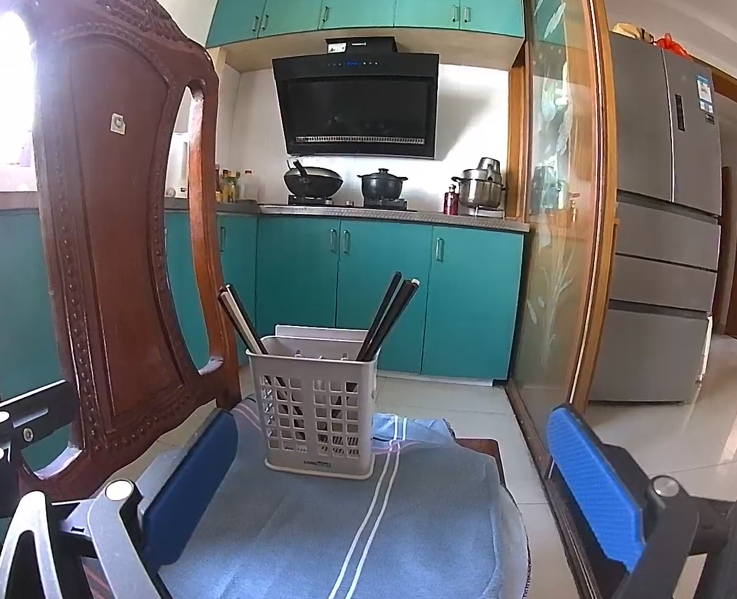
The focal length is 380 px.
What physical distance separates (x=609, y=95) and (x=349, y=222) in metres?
1.224

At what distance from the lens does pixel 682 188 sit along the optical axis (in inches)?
48.59

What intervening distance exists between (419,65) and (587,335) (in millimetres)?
1541

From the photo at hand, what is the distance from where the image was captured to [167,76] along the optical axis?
1.297ft

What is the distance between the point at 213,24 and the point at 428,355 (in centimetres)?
229.2

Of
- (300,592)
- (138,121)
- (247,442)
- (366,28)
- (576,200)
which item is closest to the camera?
(300,592)

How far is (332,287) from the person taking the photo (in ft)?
5.837

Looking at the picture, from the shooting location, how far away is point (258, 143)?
2192mm

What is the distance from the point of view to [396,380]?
1783 mm

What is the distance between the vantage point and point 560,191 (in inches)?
46.87

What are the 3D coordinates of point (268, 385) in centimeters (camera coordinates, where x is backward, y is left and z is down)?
(-40.1, 11.3, 9.6)

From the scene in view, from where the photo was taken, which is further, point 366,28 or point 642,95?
point 366,28

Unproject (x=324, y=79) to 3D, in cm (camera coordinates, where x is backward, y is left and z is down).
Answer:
(-179.3, 26.1, -120.5)

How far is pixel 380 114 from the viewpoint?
74.85 inches

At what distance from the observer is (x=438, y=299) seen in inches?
67.19

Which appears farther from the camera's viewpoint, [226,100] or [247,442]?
[226,100]

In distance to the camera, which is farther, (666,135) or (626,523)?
(666,135)

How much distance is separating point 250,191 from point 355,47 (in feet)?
3.595

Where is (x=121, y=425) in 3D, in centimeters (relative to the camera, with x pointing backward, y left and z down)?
(-31.7, 26.4, 13.1)

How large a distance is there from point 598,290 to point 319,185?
1.445 metres

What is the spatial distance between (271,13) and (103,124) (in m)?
1.957

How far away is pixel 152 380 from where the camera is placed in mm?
382

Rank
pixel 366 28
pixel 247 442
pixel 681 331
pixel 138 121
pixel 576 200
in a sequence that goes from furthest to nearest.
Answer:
pixel 366 28, pixel 681 331, pixel 576 200, pixel 247 442, pixel 138 121
